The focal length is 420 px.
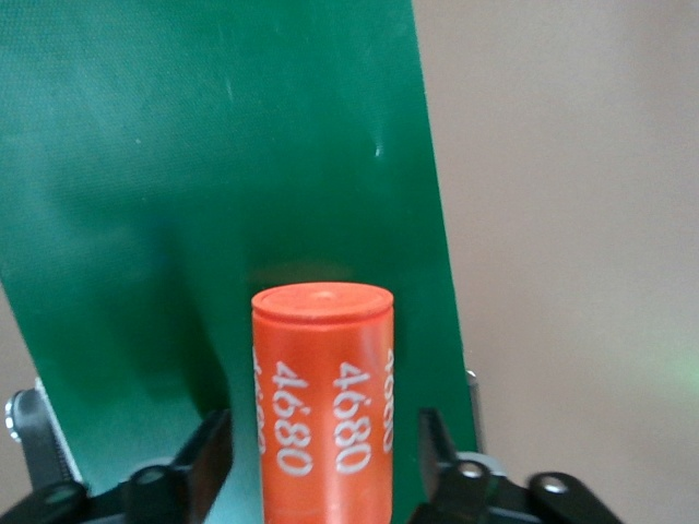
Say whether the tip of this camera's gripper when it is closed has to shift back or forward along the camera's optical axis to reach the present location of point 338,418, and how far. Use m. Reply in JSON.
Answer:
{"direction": "back", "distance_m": 0.044}

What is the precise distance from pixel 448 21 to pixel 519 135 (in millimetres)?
79

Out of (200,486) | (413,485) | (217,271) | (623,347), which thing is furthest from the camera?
(623,347)

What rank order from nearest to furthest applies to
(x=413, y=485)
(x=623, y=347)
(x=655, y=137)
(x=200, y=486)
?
(x=200, y=486)
(x=413, y=485)
(x=655, y=137)
(x=623, y=347)

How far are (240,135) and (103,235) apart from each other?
0.054 meters

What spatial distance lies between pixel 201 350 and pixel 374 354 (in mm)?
65

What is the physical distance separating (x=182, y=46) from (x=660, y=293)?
14.22 inches

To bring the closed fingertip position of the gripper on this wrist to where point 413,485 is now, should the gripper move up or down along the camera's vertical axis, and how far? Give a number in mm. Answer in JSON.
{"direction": "down", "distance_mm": 35}

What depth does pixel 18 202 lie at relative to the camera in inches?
4.92

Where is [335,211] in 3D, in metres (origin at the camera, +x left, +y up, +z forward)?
(0.006, 0.020, 0.155)

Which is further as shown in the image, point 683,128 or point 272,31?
point 683,128

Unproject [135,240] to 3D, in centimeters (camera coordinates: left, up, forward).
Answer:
(7.1, 0.8, 13.7)

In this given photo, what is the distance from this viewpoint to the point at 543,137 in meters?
0.267

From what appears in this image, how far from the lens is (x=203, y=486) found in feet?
0.411

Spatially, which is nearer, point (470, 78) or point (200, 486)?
point (200, 486)

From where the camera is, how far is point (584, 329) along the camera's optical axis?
304mm

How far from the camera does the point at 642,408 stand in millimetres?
339

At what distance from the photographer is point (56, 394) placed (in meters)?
0.136

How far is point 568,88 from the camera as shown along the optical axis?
0.267m

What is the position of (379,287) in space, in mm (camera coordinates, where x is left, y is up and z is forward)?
(-10, -8, 162)

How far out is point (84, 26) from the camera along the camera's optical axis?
12.3 centimetres

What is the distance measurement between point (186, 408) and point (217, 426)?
1.7 centimetres

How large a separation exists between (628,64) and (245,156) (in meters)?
0.277

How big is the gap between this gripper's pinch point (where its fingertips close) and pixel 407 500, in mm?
60

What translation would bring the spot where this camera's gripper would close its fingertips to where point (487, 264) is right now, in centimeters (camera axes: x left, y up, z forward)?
(-9.6, 6.4, 10.4)

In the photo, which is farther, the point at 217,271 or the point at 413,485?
the point at 413,485

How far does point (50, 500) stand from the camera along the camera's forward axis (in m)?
0.099
